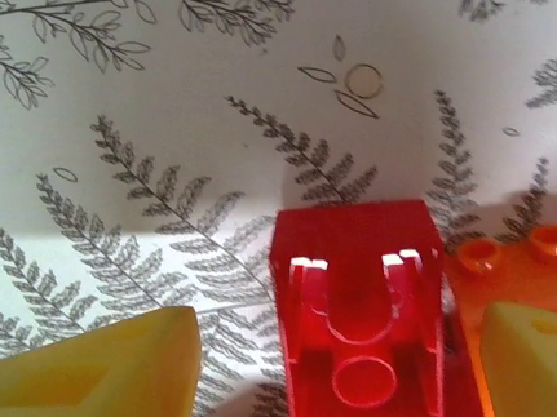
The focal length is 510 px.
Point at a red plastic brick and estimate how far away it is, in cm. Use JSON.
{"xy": [359, 336], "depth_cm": 9.7}
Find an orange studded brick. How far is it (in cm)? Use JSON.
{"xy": [534, 278], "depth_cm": 10.2}
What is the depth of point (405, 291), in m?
0.10
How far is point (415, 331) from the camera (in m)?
0.10
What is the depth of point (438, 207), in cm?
11.3
